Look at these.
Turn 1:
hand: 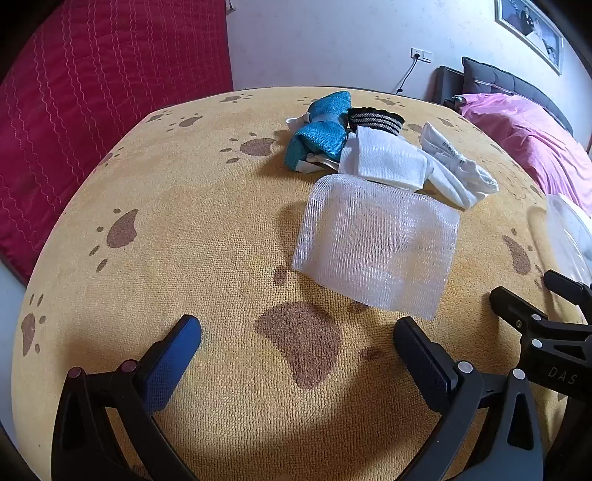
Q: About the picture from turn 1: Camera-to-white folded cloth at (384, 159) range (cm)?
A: 15.4 centimetres, roughly.
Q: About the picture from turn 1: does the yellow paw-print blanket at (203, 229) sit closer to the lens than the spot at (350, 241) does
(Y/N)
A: N
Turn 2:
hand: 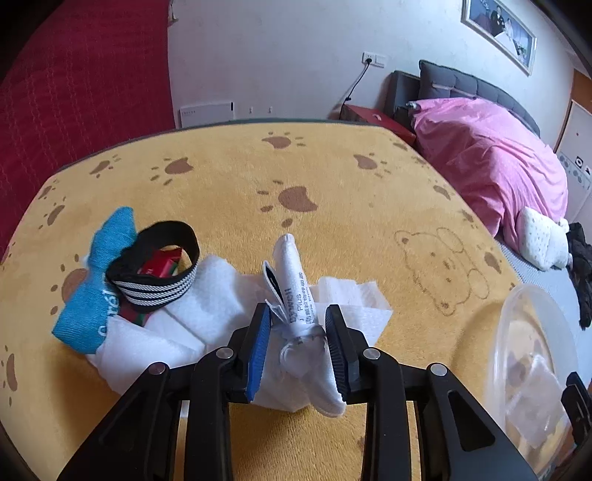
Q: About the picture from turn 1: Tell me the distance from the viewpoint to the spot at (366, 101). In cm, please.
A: 34.3 centimetres from the camera.
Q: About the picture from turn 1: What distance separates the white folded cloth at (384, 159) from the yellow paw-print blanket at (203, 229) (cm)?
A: My estimate is 14.3 centimetres.
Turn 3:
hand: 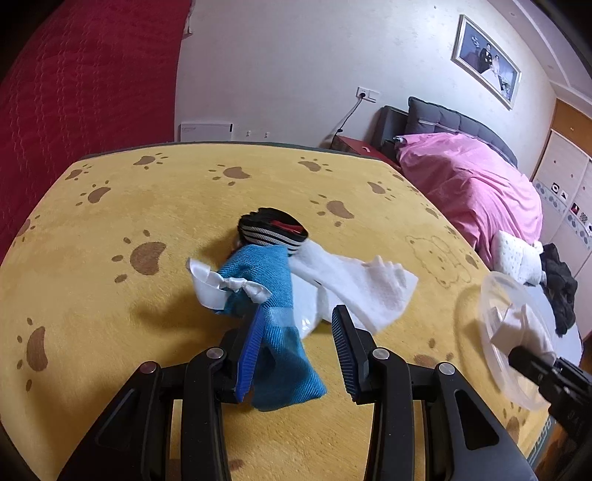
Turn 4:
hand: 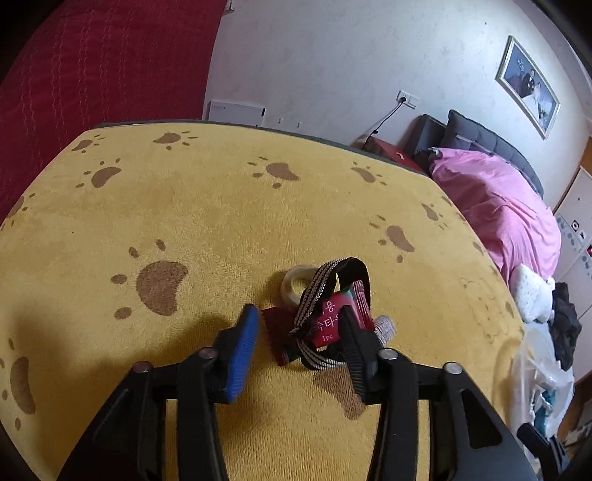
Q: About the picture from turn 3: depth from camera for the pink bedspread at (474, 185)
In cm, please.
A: Depth: 80.8 centimetres.
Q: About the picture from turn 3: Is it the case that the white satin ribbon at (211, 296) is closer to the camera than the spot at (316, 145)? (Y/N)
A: Y
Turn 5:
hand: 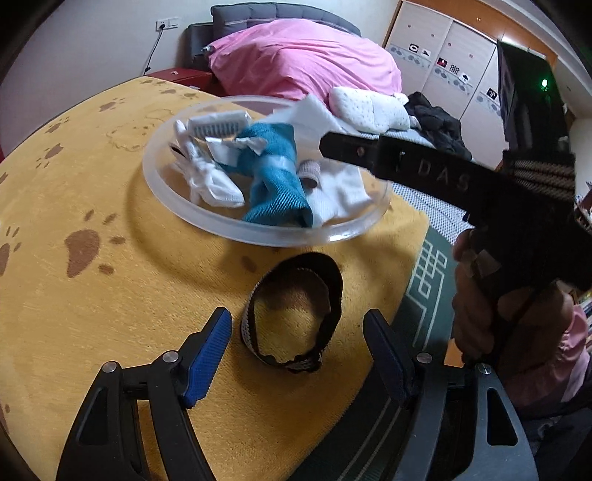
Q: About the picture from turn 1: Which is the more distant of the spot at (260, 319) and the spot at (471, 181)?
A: That would be the spot at (471, 181).
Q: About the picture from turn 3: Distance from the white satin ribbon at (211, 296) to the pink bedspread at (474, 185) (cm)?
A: About 117.9 centimetres apart.
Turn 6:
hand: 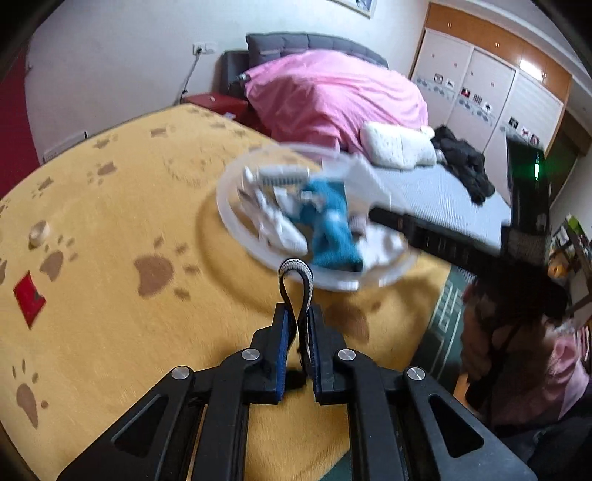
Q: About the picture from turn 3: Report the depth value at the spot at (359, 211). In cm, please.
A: 32.4 centimetres.
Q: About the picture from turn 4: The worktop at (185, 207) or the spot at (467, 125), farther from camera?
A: I'd go with the spot at (467, 125).
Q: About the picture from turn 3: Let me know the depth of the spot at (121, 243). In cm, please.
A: About 18.8 centimetres from the camera.
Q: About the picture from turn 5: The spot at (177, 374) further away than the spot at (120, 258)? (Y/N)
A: N
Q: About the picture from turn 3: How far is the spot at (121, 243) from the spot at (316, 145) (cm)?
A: It comes to 169.4 centimetres.
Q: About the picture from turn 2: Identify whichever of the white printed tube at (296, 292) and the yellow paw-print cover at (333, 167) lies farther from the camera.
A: The yellow paw-print cover is the more distant one.
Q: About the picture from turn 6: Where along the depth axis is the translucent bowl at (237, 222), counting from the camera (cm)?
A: The translucent bowl at (237, 222) sits about 18.2 centimetres away.
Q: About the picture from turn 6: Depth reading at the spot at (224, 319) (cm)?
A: That's 16.3 centimetres.
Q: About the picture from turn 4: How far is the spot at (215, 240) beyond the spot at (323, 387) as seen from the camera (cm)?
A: Around 5.1 centimetres, I think.
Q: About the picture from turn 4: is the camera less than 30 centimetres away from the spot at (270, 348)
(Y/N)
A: Y
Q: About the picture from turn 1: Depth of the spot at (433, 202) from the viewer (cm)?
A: About 10.1 centimetres.
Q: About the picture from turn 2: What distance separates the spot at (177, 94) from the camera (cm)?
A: Estimated at 117.1 centimetres.
